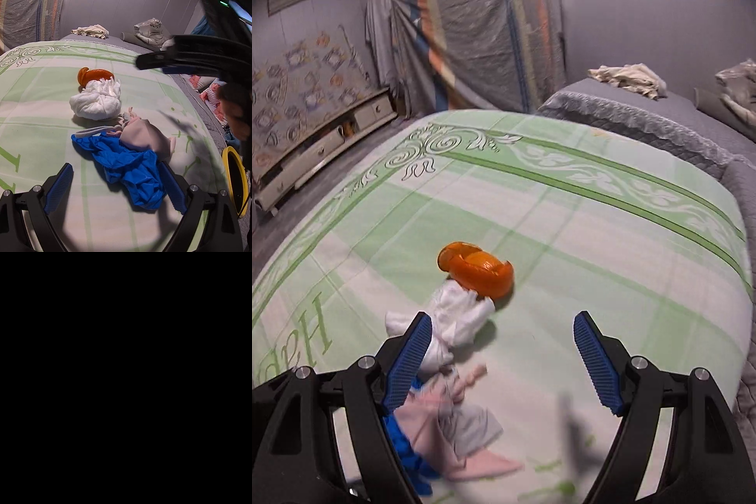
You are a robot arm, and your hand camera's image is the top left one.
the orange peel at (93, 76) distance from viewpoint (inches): 7.3
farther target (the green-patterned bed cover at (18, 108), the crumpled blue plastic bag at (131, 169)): green-patterned bed cover
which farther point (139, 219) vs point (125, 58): point (125, 58)
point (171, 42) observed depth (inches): 62.0
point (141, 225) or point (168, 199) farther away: point (168, 199)
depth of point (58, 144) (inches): 4.7
